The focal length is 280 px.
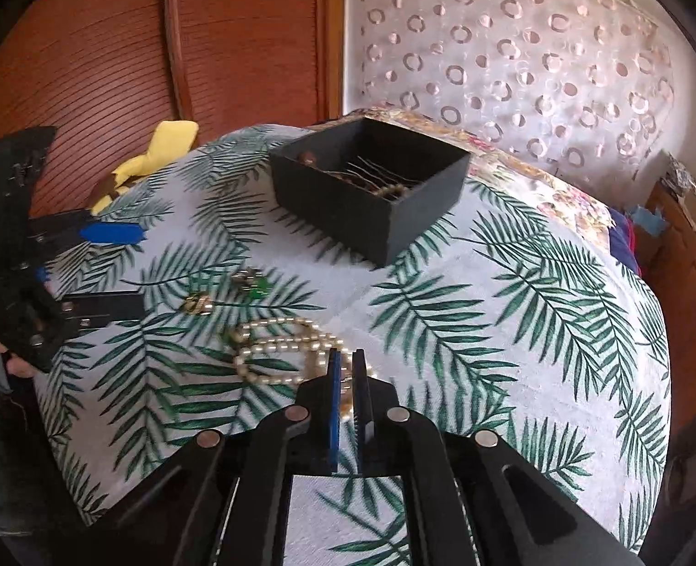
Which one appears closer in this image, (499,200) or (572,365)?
(572,365)

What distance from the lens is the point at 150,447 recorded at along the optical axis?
0.111 meters

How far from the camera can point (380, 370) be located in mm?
150

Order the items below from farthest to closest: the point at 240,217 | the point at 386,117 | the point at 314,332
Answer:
1. the point at 386,117
2. the point at 240,217
3. the point at 314,332

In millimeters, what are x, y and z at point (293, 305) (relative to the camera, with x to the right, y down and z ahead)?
(-35, 14, 179)

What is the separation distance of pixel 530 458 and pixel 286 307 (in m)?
0.177

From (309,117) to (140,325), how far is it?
4.294ft

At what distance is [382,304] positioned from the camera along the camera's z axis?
0.589 ft

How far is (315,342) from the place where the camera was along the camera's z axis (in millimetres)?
160

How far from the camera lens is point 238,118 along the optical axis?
874mm

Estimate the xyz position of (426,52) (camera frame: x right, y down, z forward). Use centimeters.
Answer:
(54.3, -159.8, 141.3)

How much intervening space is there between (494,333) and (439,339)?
4.0cm

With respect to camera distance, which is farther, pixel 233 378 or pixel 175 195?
pixel 175 195

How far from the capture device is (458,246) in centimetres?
21.7

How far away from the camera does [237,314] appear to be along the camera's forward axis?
17.4cm

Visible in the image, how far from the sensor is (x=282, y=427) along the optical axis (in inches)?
2.72

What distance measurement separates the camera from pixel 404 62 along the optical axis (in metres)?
1.551

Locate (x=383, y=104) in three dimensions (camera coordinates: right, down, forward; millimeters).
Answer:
(278, -1399, 1888)

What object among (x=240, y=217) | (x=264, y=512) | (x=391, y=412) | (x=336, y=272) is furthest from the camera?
(x=240, y=217)

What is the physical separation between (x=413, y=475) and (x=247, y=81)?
1.160 m

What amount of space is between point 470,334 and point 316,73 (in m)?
1.353

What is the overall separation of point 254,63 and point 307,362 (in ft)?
3.658

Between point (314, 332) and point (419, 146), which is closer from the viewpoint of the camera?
point (314, 332)
